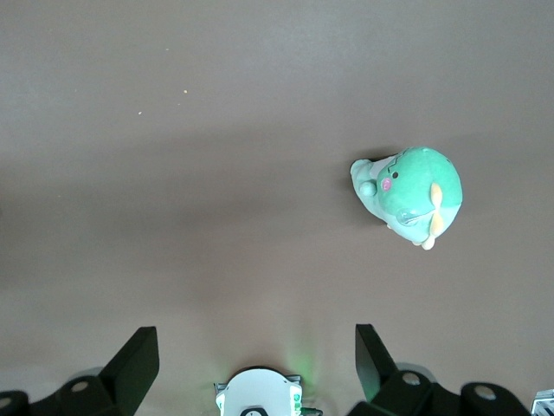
Q: can u tell if the toy @ (410, 188) is left or right of gripper
A: right
Q: What depth would a depth sensor at the camera report for the toy @ (410, 188)? Answer in inches. Number only.
A: 15.9
